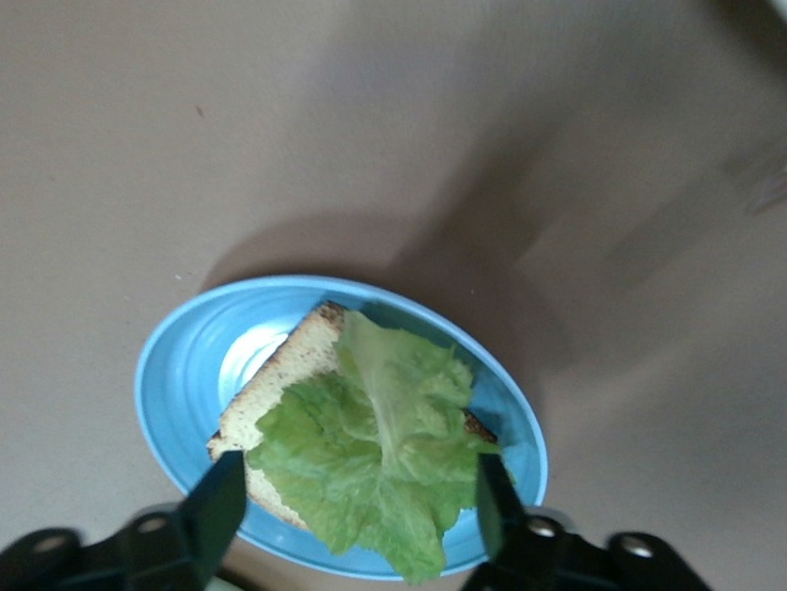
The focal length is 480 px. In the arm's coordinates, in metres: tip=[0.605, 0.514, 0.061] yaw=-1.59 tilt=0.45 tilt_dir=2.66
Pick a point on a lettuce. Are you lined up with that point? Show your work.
Lettuce: at (383, 445)
Where the gripper would land: (381, 418)
Error right in the image ≈ -0.001 m
Error up in the image ≈ -0.018 m
Image right, in the arm's axes = (cos(yaw), sin(yaw)) = (cos(-1.59), sin(-1.59)) = (-0.019, -1.000)
Image up, in the arm's axes = (-sin(yaw), cos(yaw)) = (1.000, -0.019)
Move = error right × image right + error up × image up = -0.001 × (-0.019, -1.000) + (-0.018) × (1.000, -0.019) = (-0.018, 0.001) m
Goal = tip + move = (0.605, 0.514) + (-0.018, 0.001) = (0.587, 0.515) m
Length of the move = √((-0.018)² + 0.001²) = 0.018 m
Lined up (within 0.02 m)? 0.018 < 0.02, so yes
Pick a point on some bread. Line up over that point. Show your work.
Bread: at (289, 376)
Where the gripper would land: (381, 418)
Error right in the image ≈ -0.048 m
Error up in the image ≈ -0.005 m, ignoring height (the point only appears above the landing spot because of the viewpoint)
Image right, in the arm's axes = (cos(yaw), sin(yaw)) = (cos(-1.59), sin(-1.59)) = (-0.019, -1.000)
Image up, in the arm's axes = (-sin(yaw), cos(yaw)) = (1.000, -0.019)
Move = error right × image right + error up × image up = -0.048 × (-0.019, -1.000) + (-0.005) × (1.000, -0.019) = (-0.004, 0.048) m
Goal = tip + move = (0.605, 0.514) + (-0.004, 0.048) = (0.601, 0.562) m
Length of the move = √((-0.004)² + 0.048²) = 0.048 m
Lined up already (within 0.02 m)? 0.048 ≥ 0.02, so no
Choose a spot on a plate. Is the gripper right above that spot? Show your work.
Plate: at (174, 371)
Where the gripper would land: (381, 418)
Error right in the image ≈ -0.108 m
Error up in the image ≈ -0.011 m, ignoring height (the point only appears above the landing spot because of the viewpoint)
Image right, in the arm's axes = (cos(yaw), sin(yaw)) = (cos(-1.59), sin(-1.59)) = (-0.019, -1.000)
Image up, in the arm's axes = (-sin(yaw), cos(yaw)) = (1.000, -0.019)
Move = error right × image right + error up × image up = -0.108 × (-0.019, -1.000) + (-0.011) × (1.000, -0.019) = (-0.009, 0.108) m
Goal = tip + move = (0.605, 0.514) + (-0.009, 0.108) = (0.596, 0.622) m
Length of the move = √((-0.009)² + 0.108²) = 0.108 m
Lined up (within 0.02 m)? 0.108 ≥ 0.02, so no
